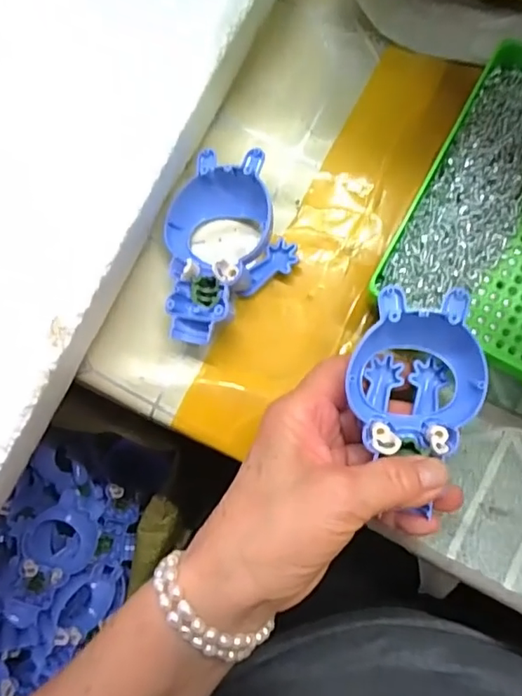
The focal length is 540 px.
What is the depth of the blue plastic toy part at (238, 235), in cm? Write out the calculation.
Edges: (207, 149), (207, 344)
True size ≈ 10.6 cm
Size in the image = 344 − 149 = 195 px
Distance = focal length × true size / size in the image = 540 × 10.6 / 195 = 29.4 cm
